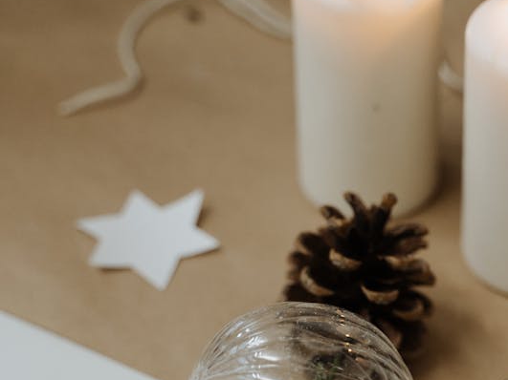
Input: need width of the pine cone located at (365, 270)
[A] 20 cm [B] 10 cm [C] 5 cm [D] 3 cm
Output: C
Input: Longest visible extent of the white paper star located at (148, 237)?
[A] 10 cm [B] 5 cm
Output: B
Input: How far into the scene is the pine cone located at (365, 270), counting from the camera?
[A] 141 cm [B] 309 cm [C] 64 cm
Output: C
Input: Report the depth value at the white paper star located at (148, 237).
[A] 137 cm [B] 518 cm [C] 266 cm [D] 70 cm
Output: D
